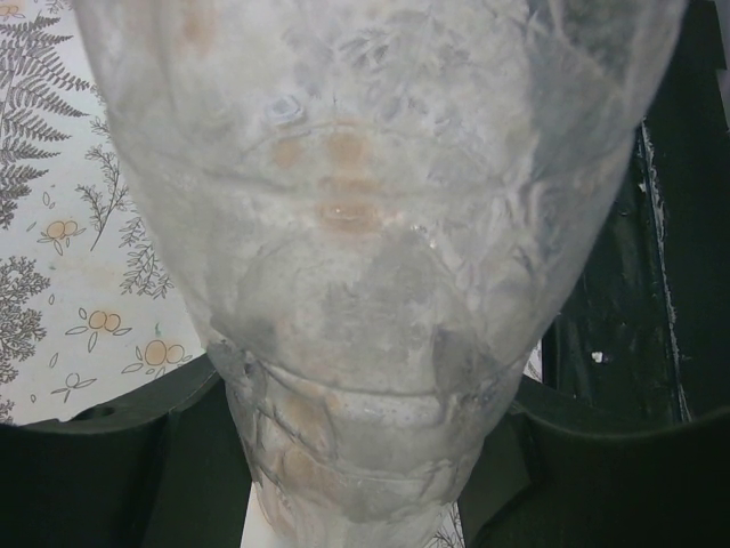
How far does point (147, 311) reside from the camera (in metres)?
0.233

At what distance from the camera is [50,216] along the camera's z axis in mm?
250

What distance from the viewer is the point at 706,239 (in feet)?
0.838

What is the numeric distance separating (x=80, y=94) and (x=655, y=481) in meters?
0.339

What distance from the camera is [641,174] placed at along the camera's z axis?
27.1 cm

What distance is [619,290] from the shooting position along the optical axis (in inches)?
9.73

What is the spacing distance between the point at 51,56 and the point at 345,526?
13.30 inches

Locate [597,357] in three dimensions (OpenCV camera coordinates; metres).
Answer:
(0.127, 0.042, 0.235)

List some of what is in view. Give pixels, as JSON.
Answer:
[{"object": "plain clear bottle", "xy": [365, 228]}]

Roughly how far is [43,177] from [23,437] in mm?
273

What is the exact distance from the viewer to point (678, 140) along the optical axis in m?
0.278

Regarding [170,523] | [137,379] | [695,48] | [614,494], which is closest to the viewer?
[614,494]

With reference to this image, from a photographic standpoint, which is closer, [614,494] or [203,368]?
[614,494]

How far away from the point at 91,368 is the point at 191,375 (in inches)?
6.30

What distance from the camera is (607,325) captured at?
240 mm

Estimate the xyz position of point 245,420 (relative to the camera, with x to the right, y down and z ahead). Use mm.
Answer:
(-25, 32, 99)

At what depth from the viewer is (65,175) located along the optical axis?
0.259m

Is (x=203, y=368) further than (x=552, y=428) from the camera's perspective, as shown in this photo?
Yes
